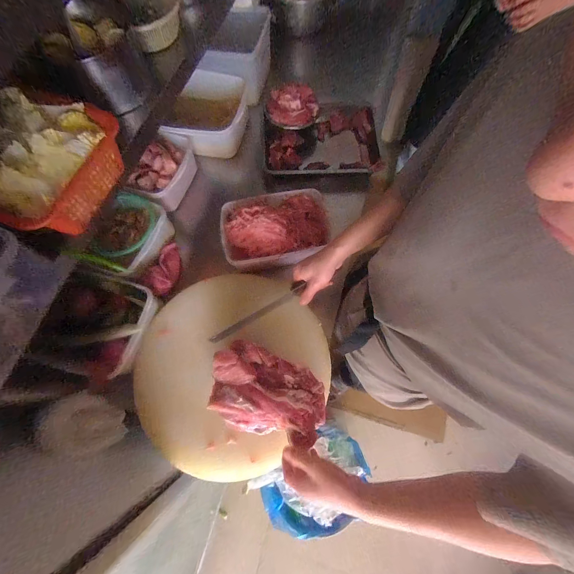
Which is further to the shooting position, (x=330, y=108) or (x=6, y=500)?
(x=330, y=108)

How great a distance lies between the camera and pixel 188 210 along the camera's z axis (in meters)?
0.86

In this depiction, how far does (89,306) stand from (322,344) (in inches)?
19.78

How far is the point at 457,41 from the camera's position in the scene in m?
0.80

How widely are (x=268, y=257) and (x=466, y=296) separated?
0.42 m

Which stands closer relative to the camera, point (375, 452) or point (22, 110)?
point (22, 110)

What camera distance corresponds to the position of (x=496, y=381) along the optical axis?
0.780 ft

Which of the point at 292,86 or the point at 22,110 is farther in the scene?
the point at 292,86

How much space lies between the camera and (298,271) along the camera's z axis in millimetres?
511

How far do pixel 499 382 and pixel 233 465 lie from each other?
47.6cm

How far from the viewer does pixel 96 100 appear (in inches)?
20.54

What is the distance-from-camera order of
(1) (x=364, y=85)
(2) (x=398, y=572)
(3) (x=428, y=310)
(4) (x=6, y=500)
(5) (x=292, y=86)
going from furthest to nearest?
(2) (x=398, y=572)
(1) (x=364, y=85)
(5) (x=292, y=86)
(4) (x=6, y=500)
(3) (x=428, y=310)

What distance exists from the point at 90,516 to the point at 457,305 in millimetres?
715

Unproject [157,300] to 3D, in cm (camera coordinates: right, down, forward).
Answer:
(-30.6, 3.2, 61.2)

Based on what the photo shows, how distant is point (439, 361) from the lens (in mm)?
302

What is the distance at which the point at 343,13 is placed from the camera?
38.09 inches

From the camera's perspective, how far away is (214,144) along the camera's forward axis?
0.75 m

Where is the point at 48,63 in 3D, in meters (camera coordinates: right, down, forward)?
(-0.401, -0.375, 0.436)

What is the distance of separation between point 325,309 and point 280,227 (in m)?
0.26

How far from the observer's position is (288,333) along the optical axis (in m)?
0.60

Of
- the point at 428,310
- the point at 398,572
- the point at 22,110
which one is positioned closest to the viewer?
the point at 428,310

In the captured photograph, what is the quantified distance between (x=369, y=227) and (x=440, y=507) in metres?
0.41

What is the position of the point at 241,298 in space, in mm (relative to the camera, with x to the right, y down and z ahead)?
(-115, 30, 652)
